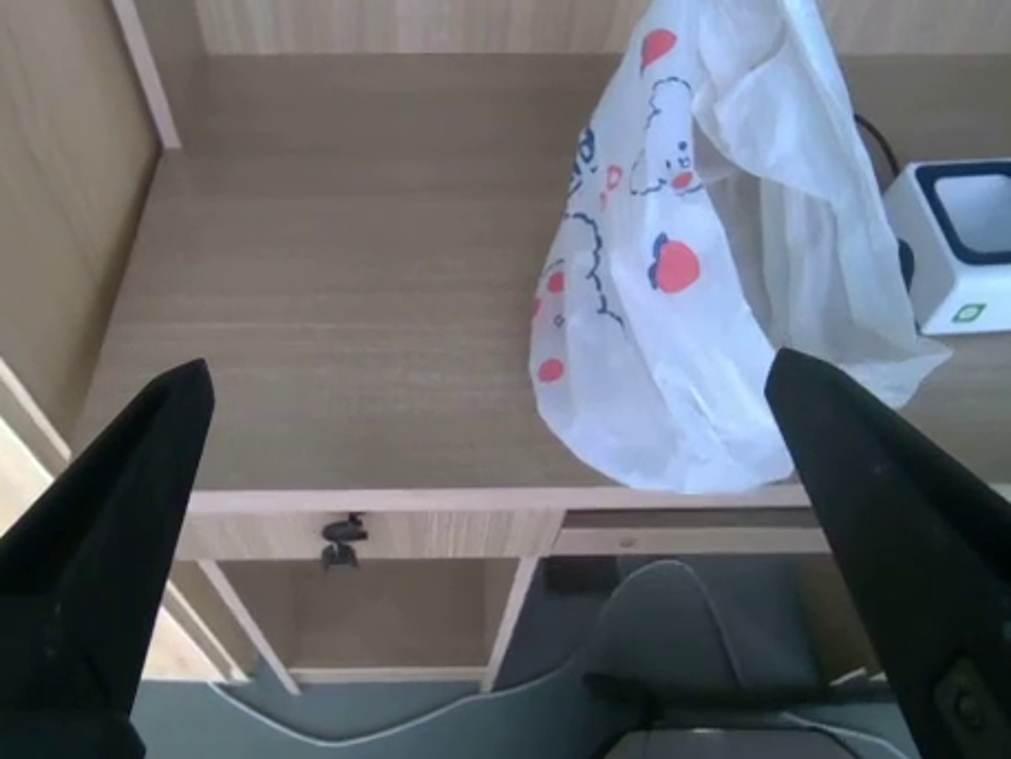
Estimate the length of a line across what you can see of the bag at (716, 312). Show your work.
Physical size ≈ 25.4 cm
Edge pixels: (623, 62), (778, 477)
Size in the image = √((778 - 623)² + (477 - 62)²) = 443 px
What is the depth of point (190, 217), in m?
0.584
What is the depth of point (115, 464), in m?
0.101
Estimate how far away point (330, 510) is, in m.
0.479
